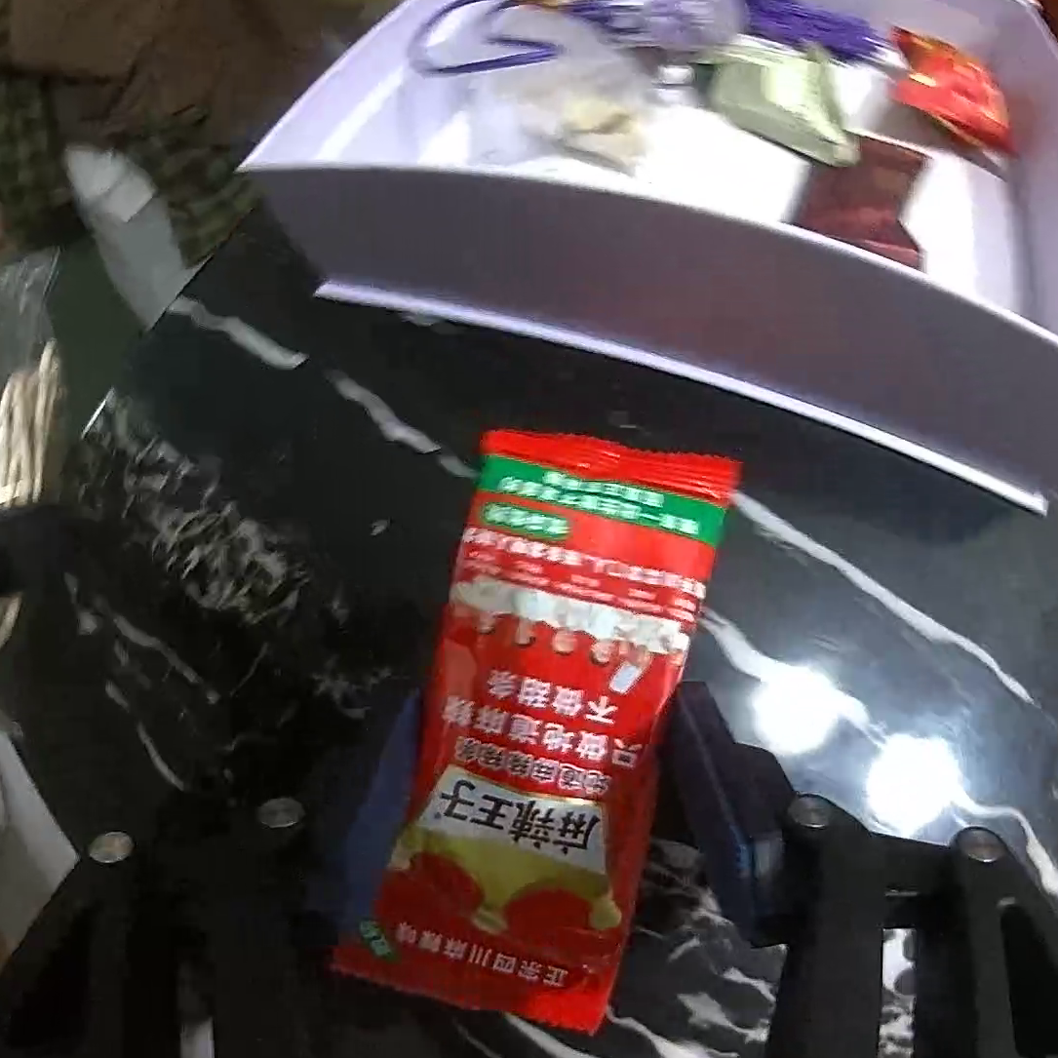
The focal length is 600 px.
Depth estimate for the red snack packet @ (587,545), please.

Relative to the camera, the red snack packet @ (587,545) sits at a depth of 4.3 in.

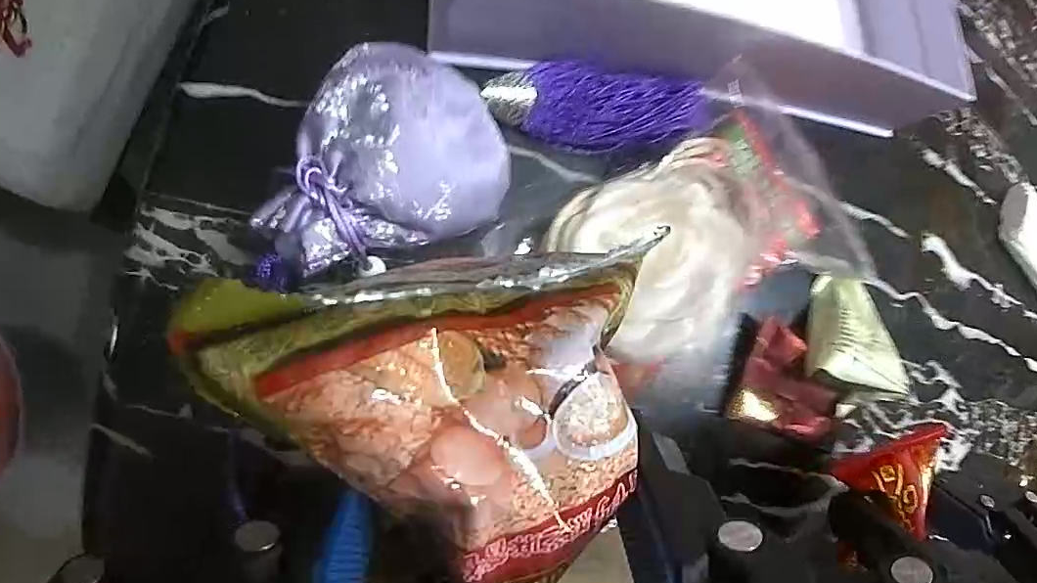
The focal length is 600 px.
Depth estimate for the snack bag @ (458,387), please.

Relative to the camera, the snack bag @ (458,387) sits at a depth of 3.1 in.

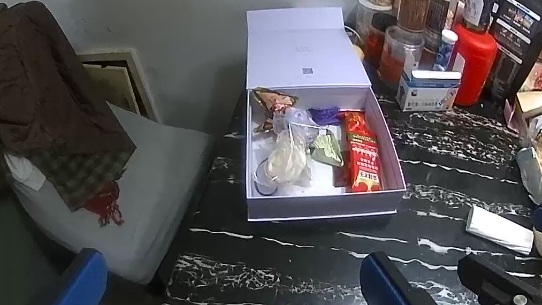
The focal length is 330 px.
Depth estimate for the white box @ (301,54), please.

Relative to the camera, the white box @ (301,54) sits at a depth of 24.1 in.

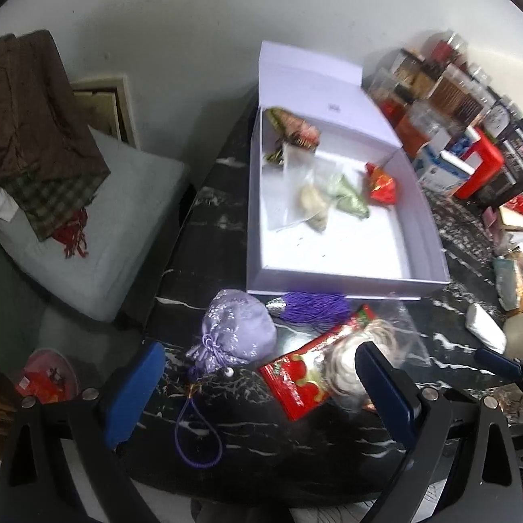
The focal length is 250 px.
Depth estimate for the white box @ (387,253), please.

Relative to the camera, the white box @ (387,253) sits at a depth of 11.0 in.

